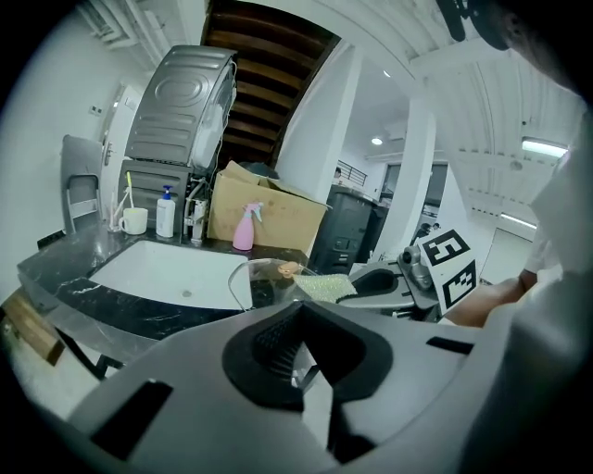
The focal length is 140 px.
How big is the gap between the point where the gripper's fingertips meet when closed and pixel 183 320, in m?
0.252

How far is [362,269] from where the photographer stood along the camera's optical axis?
8.79 inches

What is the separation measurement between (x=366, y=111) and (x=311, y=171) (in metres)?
4.037

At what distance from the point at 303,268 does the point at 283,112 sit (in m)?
2.043

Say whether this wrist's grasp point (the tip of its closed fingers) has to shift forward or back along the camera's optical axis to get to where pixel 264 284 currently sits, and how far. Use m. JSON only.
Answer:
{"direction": "forward", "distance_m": 0.271}

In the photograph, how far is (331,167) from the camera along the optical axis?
0.898 metres

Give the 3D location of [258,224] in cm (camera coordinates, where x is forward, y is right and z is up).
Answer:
(62.4, -18.2, 4.2)

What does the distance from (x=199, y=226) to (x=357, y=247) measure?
52.28 inches

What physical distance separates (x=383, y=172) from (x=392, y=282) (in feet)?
23.319

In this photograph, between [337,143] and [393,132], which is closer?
[337,143]

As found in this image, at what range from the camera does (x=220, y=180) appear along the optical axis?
19.87 inches

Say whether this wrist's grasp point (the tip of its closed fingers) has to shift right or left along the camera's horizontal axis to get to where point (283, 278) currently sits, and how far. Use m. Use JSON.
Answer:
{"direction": "left", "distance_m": 0.054}

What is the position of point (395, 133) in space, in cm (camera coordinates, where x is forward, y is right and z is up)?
(368.2, 334.4, 348.4)

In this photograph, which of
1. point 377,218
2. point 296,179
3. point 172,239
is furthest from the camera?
point 377,218

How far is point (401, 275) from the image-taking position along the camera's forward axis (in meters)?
0.177

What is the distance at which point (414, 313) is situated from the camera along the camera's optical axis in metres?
0.142

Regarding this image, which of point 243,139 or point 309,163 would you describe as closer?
point 309,163

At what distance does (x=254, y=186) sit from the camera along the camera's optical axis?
1.796ft

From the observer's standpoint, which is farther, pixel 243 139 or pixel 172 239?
pixel 243 139

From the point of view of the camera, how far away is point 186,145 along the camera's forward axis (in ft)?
1.905

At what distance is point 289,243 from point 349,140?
5.479 meters

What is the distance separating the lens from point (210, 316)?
0.223 m

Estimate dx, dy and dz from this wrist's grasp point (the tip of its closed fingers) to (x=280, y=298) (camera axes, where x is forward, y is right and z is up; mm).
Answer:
(228, -56, -113)

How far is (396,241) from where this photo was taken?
1159 millimetres

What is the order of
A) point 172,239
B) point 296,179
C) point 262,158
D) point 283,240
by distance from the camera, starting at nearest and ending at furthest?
1. point 172,239
2. point 283,240
3. point 296,179
4. point 262,158

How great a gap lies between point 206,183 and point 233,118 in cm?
143.3

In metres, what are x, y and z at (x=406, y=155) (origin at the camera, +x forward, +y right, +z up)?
(1.107, 1.088, 0.790)
